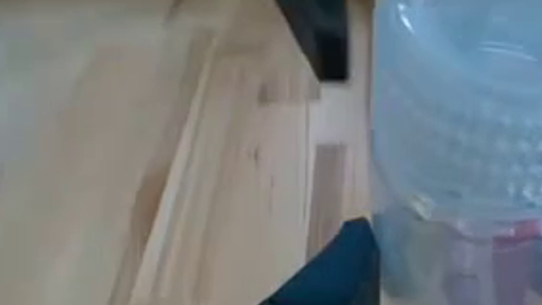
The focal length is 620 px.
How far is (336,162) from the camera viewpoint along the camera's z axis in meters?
0.389

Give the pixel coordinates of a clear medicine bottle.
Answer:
(506, 126)

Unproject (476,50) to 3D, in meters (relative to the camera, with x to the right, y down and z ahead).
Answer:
(0.023, -0.012, 0.068)

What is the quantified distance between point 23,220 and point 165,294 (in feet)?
0.348

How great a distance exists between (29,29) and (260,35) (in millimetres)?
186

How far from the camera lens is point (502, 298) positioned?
91 millimetres

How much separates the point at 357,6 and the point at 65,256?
0.290 meters

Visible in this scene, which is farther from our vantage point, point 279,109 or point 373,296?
point 279,109

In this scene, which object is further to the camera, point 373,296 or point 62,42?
point 62,42

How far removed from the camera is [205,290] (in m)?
0.339

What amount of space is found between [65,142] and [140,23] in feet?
0.451

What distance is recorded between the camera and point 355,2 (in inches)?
20.35

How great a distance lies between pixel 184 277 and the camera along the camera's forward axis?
0.347 m

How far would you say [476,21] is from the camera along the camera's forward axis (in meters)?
0.070

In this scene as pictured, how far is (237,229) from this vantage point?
0.364 metres

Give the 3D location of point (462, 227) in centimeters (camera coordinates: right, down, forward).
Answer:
(2.5, 1.0, 7.9)

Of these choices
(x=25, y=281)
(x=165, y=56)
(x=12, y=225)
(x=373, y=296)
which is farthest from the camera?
(x=165, y=56)

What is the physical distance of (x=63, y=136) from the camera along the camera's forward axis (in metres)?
0.443
